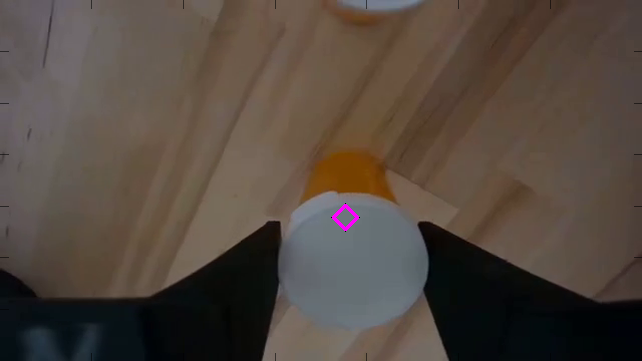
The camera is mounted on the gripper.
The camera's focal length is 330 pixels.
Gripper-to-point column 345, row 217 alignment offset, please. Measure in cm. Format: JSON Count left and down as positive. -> {"left_cm": 0.4, "down_cm": -1.7}
